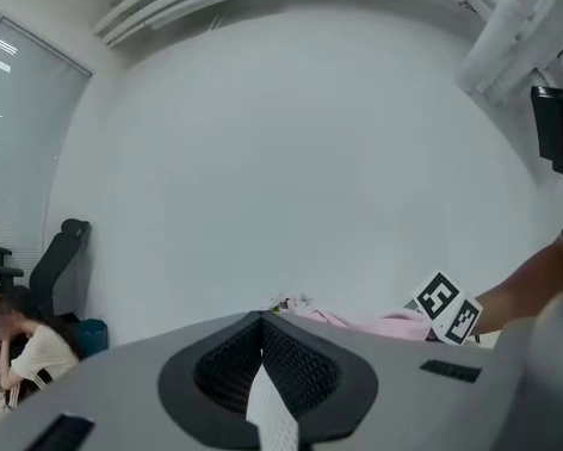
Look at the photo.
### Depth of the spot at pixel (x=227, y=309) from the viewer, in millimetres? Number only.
693

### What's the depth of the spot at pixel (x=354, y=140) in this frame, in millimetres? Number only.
665

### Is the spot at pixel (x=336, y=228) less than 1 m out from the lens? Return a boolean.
True

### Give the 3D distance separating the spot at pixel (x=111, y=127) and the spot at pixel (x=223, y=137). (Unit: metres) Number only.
1.146

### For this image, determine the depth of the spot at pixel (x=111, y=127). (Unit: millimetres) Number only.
951

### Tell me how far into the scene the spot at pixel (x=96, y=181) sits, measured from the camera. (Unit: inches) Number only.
36.3

